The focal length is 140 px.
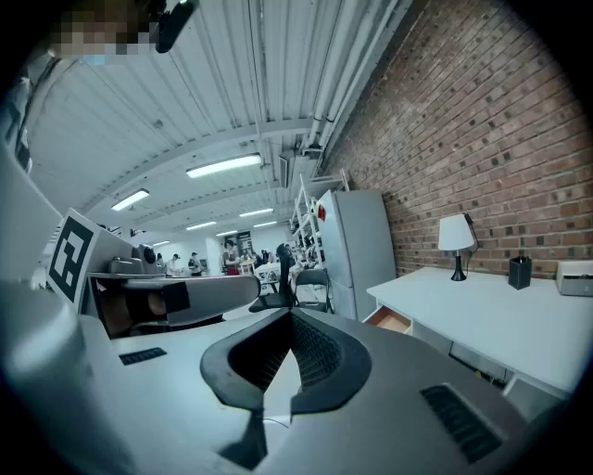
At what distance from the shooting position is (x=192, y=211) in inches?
145.48

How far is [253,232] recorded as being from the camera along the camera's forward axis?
4.263 meters

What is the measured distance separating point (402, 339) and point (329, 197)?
1200mm

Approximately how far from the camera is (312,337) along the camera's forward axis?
0.080 meters

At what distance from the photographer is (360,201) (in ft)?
3.800

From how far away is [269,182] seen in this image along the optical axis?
11.455ft

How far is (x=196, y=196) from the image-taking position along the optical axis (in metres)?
3.299

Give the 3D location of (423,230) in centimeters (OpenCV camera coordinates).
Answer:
(101.7, -7.2, 86.3)

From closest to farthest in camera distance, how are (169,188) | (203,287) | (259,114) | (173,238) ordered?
(203,287)
(259,114)
(169,188)
(173,238)

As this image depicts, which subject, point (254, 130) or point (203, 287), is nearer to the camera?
point (203, 287)

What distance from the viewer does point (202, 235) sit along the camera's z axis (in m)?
4.024

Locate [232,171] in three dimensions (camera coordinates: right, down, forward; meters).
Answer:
(-1.330, -1.490, 2.731)

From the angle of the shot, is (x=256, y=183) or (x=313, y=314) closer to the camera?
(x=313, y=314)

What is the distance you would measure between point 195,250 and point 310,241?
3.975 metres

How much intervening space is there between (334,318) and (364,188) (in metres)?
1.781

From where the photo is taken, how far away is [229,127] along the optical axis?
1.608 meters

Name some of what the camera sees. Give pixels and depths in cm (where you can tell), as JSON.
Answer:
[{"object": "red sticker", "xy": [321, 211], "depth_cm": 134.0}, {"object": "lamp", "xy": [457, 237]}]

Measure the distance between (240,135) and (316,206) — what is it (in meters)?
1.476
